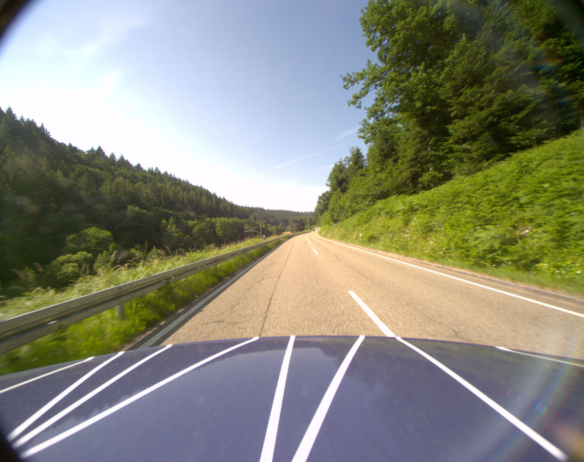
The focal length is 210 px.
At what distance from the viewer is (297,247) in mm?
19797

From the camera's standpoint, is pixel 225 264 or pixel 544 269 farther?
pixel 225 264

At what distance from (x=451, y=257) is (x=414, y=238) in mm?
3493

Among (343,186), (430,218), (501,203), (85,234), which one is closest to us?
(501,203)

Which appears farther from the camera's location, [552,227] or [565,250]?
[552,227]

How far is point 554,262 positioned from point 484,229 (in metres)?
3.06

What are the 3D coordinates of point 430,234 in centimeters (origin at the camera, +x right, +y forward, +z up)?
(709, 1055, -8)

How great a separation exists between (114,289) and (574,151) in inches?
558

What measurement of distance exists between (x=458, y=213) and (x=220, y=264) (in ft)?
36.4

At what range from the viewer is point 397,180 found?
79.9ft

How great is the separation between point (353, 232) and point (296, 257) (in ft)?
44.6

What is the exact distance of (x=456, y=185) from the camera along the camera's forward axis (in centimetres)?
1078

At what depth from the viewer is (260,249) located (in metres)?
15.3

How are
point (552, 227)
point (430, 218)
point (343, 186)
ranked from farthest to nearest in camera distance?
point (343, 186) → point (430, 218) → point (552, 227)

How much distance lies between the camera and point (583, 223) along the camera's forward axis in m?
4.52

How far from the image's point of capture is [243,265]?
31.4 ft

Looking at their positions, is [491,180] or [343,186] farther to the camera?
[343,186]

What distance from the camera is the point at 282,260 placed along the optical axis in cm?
1175

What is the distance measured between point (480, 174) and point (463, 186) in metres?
0.84

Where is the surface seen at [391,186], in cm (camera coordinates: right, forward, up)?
(1323, 2756, 621)

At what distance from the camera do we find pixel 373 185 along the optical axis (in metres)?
25.0

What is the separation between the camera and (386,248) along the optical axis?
12.5m

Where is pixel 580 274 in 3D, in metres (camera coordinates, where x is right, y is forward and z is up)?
(5.97, 4.27, -0.86)
